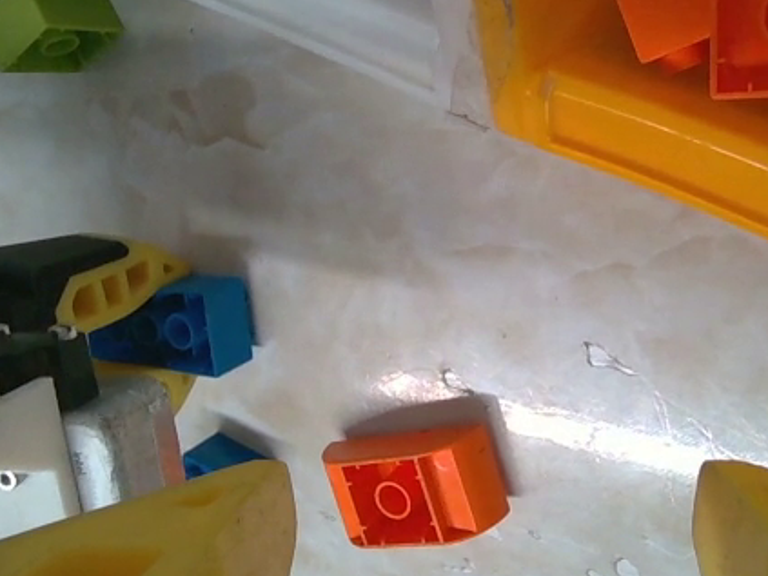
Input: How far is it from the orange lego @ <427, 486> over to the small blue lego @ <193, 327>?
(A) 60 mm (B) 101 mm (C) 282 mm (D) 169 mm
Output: B
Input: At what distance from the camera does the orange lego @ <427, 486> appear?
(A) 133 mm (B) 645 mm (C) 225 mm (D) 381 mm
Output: C
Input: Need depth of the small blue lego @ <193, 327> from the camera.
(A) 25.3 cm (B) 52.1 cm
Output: A
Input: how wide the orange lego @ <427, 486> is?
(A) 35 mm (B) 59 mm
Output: A
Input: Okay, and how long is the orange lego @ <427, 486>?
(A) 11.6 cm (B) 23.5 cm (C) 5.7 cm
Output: C
